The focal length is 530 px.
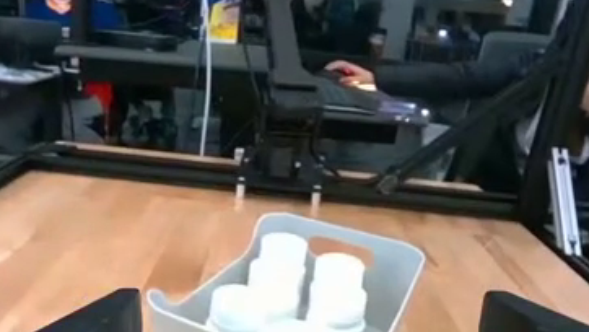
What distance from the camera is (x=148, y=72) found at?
1115mm

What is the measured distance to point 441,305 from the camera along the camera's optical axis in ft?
1.680

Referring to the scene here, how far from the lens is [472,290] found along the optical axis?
0.554 meters

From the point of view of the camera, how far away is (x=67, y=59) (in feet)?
3.605

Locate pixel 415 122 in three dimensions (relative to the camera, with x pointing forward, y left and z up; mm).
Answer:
(1160, -254, 89)

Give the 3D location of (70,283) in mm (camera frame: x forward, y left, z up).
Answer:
(458, 205, -107)

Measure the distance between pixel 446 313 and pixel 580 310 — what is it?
0.150 metres

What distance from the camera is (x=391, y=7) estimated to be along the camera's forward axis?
3.230 meters

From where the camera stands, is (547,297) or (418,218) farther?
(418,218)

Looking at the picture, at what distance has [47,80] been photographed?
205.0 cm

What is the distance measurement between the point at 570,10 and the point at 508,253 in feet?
1.043

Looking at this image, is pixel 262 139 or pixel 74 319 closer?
pixel 74 319

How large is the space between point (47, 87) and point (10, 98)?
163mm

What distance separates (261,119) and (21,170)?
35.5cm

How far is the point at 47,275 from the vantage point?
1.528ft

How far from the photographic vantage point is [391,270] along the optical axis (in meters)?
0.425

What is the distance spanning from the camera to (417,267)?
0.402 meters

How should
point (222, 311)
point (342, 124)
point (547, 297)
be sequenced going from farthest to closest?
point (342, 124), point (547, 297), point (222, 311)

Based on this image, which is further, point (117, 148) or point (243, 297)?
point (117, 148)

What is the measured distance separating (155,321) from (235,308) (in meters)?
0.052

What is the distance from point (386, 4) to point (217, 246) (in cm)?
290.1

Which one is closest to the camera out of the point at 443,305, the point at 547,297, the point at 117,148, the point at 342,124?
the point at 443,305

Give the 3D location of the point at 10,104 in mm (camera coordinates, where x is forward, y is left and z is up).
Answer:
(2082, 1158, 251)
